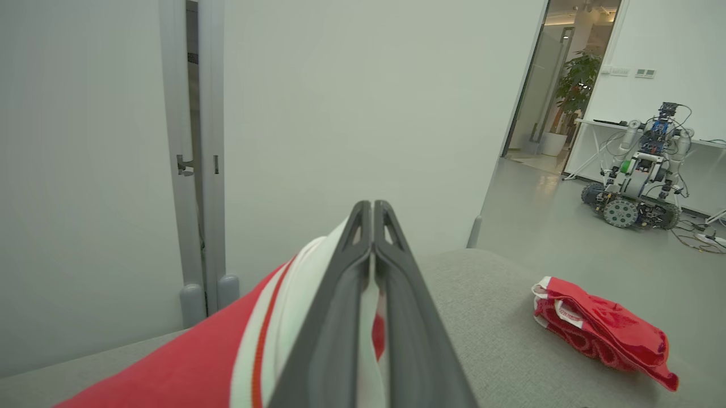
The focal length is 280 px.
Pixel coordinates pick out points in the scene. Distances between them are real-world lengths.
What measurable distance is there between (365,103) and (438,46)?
0.256 m

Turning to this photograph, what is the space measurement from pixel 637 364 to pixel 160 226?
710 mm

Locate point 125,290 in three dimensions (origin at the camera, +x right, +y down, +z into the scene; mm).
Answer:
(-428, 172, 481)

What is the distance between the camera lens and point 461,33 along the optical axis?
71.9 centimetres

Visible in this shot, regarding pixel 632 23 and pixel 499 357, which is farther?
pixel 632 23

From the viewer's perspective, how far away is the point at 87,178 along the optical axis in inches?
15.70

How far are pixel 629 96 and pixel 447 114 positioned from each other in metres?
3.504

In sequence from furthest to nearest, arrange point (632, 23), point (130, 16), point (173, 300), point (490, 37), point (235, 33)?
point (632, 23) → point (490, 37) → point (173, 300) → point (235, 33) → point (130, 16)

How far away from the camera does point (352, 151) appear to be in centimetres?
65.7

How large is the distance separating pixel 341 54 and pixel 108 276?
592 mm

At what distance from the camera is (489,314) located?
0.403 m

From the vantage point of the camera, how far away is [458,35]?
0.715 m

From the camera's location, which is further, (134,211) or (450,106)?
(450,106)

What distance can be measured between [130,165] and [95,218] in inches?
3.95

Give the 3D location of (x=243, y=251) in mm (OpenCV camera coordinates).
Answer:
(-256, 121, 591)

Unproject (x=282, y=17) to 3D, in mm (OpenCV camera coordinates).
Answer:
(-140, -312, 478)

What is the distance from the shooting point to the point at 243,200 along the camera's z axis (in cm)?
55.1

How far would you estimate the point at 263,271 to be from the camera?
2.083 ft

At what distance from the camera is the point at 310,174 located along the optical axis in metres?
0.614

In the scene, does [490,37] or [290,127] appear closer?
[290,127]

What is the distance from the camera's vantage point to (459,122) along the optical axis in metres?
0.846

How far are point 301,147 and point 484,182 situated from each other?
2.499ft

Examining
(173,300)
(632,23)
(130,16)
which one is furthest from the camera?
(632,23)
